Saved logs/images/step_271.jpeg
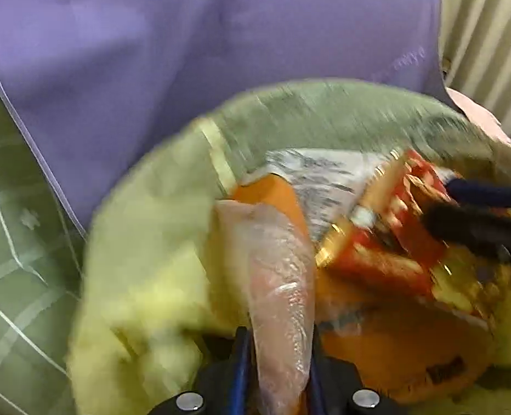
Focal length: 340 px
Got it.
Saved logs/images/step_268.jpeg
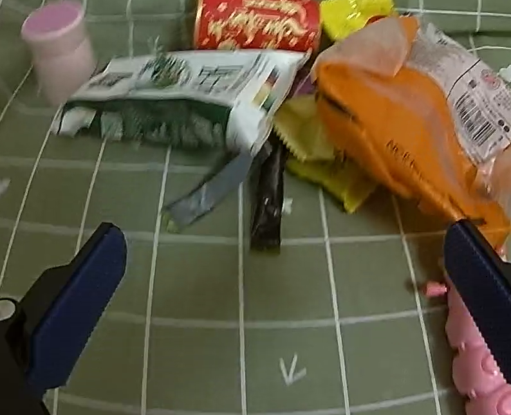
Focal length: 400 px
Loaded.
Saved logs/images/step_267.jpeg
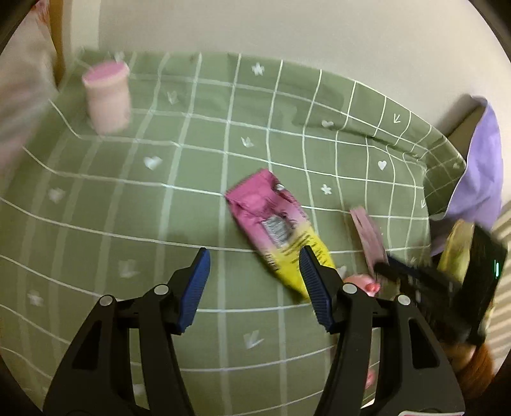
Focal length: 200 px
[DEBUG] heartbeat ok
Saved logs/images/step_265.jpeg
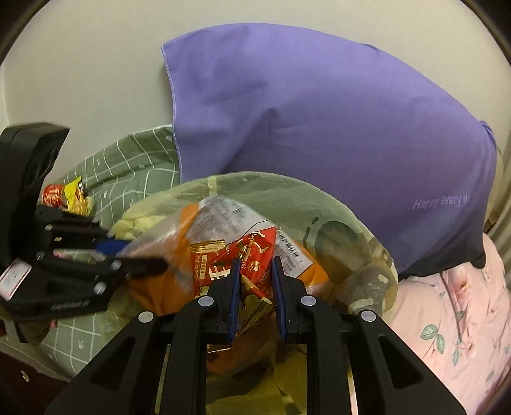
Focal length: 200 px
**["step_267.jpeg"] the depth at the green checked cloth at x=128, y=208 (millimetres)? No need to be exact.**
140 mm

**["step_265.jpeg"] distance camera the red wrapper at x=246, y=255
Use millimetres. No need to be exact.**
128 mm

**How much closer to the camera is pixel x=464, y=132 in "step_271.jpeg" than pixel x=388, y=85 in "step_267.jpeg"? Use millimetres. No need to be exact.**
27 mm

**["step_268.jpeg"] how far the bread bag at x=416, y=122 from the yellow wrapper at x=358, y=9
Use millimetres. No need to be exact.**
122 mm

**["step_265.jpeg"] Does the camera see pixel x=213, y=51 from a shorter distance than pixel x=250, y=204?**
no

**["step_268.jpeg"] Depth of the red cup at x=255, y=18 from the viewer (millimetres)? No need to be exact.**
231 mm

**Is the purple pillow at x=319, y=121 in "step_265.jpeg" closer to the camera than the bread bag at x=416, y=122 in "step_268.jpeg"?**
no

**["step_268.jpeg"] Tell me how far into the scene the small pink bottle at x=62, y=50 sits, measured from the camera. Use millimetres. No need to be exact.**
236 mm

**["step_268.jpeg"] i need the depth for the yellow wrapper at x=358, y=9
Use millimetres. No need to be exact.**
252 mm

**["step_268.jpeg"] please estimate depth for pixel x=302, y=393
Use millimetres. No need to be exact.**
181 mm

